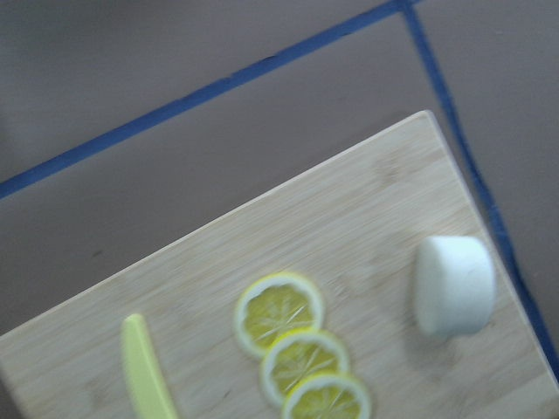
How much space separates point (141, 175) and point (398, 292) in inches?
7.52

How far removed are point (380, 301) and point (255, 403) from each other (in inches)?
4.31

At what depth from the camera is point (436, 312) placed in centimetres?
24.5

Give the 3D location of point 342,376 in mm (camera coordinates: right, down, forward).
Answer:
(42, 111, 274)

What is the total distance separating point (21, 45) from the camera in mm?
271

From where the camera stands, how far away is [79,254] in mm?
276

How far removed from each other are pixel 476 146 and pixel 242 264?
0.183m

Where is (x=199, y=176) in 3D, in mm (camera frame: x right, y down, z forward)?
(-55, -24, 278)

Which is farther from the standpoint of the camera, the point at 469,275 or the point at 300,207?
the point at 300,207

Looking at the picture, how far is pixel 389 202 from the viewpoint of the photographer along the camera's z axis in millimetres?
270

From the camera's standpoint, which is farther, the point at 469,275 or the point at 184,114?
the point at 184,114

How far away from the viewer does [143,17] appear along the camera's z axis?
0.899 feet

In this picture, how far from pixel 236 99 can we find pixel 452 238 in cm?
16.8

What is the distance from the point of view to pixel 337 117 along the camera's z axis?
0.281 m

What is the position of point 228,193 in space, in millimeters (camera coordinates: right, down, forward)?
(-35, -13, 279)

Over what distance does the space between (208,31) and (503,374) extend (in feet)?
1.016

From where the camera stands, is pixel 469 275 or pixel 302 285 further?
pixel 302 285

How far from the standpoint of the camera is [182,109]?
27.7 centimetres

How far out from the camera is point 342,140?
0.281 m

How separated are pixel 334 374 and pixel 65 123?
0.248 meters

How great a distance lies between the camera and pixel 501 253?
0.945ft
